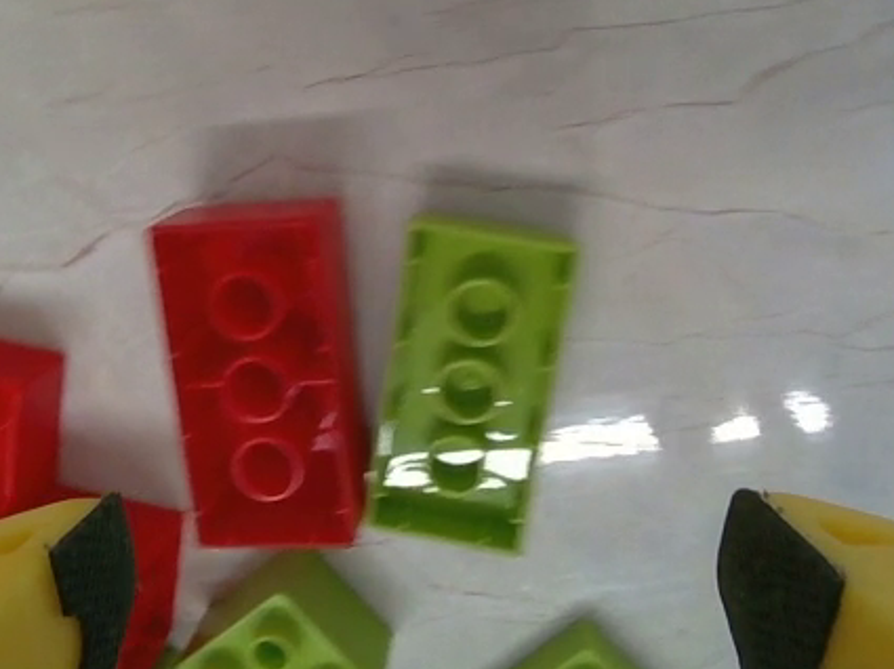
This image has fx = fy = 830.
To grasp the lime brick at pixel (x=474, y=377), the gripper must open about 3 cm.
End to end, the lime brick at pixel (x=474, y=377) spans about 6 cm.
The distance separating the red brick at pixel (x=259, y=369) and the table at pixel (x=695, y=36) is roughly 10 cm.
